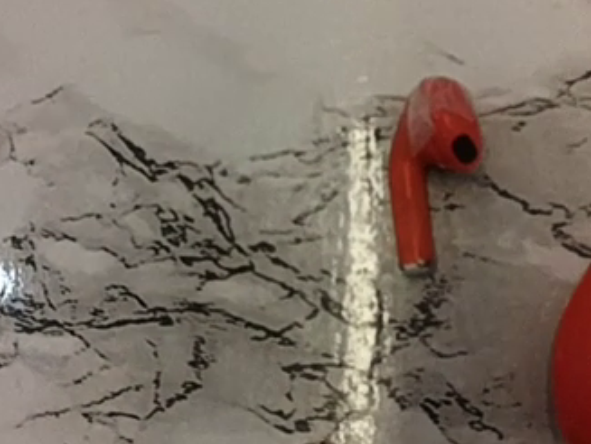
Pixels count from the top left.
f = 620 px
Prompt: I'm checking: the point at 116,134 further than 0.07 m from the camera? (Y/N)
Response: Y.

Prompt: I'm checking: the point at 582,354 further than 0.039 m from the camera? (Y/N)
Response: Y.

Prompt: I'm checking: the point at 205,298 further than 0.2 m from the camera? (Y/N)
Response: N.

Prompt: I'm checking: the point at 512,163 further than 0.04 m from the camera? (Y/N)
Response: Y.

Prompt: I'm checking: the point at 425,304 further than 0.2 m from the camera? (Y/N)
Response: N.

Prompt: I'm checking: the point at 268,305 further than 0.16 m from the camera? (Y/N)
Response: N.

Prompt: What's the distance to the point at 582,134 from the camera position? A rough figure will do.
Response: 0.10 m.

